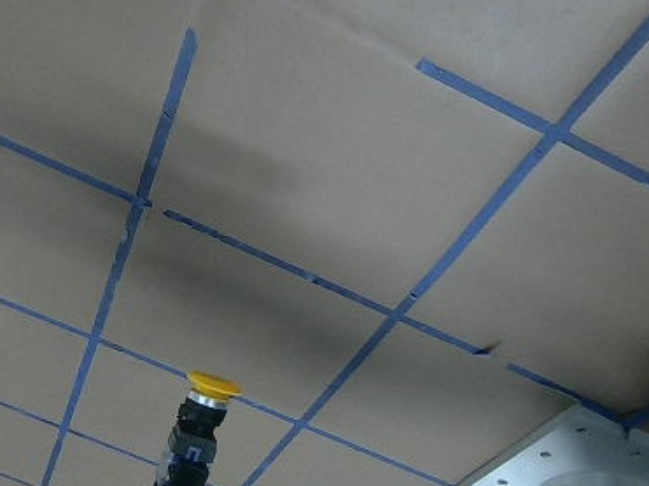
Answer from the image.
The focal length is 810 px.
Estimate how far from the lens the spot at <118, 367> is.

89.2 centimetres or so.

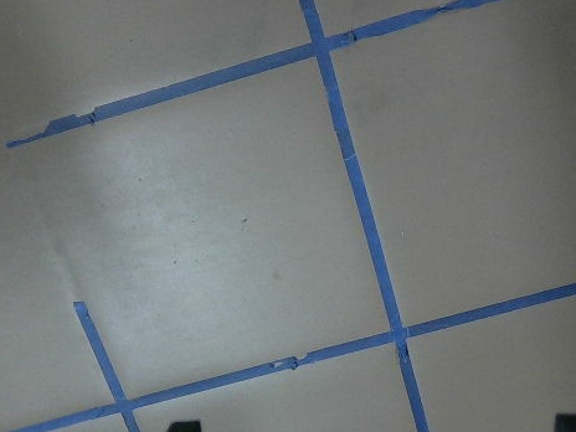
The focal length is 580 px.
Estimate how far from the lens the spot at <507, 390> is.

48.7 centimetres or so.

